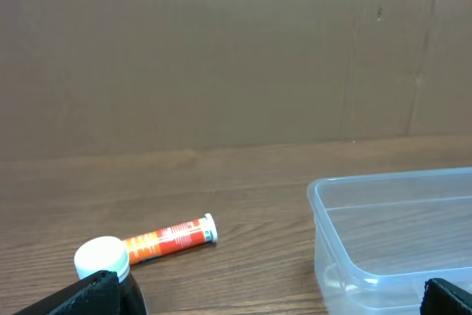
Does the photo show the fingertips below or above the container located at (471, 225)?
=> below
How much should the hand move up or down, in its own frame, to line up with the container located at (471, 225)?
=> down by 0.133 m
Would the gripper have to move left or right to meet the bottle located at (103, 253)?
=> left
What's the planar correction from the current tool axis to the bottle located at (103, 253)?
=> left by 0.104 m / down by 0.058 m
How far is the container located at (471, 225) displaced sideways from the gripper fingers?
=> right by 0.228 m
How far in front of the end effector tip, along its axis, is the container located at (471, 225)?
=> 0.226 m
